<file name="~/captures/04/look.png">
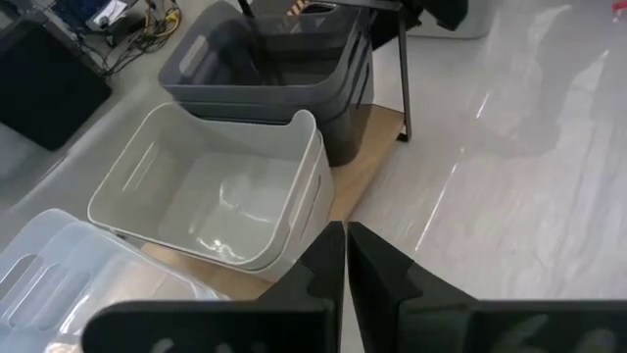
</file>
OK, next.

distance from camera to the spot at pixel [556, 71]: 0.39 m
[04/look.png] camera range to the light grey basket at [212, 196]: 0.37 m
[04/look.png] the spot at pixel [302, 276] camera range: 0.07 m
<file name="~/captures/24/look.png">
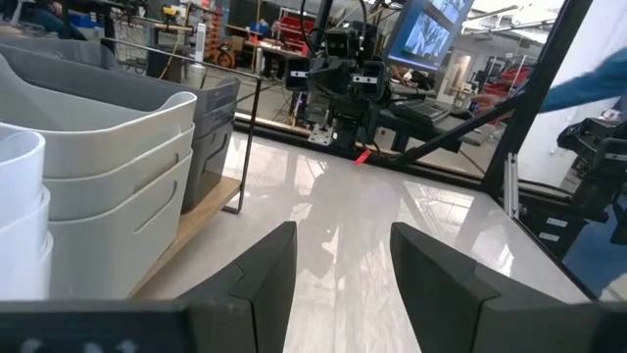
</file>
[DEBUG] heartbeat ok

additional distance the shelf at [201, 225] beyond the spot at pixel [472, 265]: 0.24 m
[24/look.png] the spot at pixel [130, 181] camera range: 0.21 m
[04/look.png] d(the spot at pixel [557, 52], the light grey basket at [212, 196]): 0.47 m
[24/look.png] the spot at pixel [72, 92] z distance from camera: 0.28 m
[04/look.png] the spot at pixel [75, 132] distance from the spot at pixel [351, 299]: 2.62 m
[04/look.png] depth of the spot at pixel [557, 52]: 0.40 m
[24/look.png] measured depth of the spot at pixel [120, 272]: 0.22 m
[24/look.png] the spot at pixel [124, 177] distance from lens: 0.20 m
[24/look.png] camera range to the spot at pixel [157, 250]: 0.27 m
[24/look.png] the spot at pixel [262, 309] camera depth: 0.06 m
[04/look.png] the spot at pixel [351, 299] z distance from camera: 0.33 m
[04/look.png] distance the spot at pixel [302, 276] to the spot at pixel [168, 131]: 0.33 m
